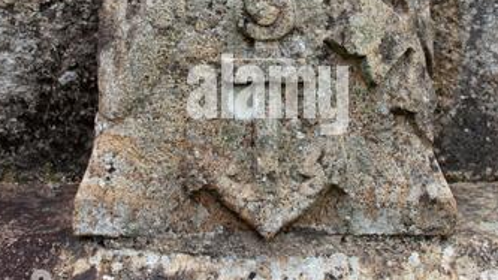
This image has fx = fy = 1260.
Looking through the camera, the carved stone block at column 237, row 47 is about 126.2 centimetres away.
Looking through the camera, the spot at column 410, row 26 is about 130.2 centimetres away.
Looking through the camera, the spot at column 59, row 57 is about 148.6 centimetres away.
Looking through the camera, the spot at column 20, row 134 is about 148.6 centimetres away.
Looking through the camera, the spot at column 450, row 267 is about 125.2 centimetres away.
